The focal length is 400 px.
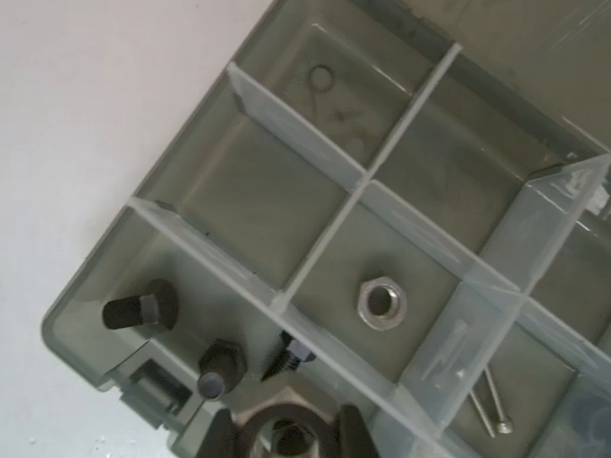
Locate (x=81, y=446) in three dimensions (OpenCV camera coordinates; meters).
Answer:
(-0.115, 0.104, 0.203)

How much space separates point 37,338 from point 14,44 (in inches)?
5.97

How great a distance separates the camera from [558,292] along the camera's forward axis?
8.35 inches

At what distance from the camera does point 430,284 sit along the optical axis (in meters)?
0.210

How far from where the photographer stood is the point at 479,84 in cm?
17.8

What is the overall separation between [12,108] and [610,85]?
32.5 cm

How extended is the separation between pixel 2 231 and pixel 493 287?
243 mm

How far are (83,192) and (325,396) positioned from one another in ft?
0.562

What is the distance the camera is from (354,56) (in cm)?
21.2

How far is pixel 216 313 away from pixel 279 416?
0.117 meters

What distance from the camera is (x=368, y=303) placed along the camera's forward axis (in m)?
0.206

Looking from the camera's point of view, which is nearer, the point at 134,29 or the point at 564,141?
the point at 564,141

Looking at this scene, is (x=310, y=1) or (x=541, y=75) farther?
(x=541, y=75)

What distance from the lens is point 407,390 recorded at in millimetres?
191

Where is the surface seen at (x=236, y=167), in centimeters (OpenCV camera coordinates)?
(-3.7, -3.1, 20.7)

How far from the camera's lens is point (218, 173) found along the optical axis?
207 millimetres

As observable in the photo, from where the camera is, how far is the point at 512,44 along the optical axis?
0.214 m

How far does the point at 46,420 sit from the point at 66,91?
163 mm

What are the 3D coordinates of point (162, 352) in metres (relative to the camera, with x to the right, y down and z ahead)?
(-0.073, 0.058, 0.202)

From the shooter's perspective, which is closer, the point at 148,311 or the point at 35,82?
the point at 148,311

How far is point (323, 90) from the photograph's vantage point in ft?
0.692
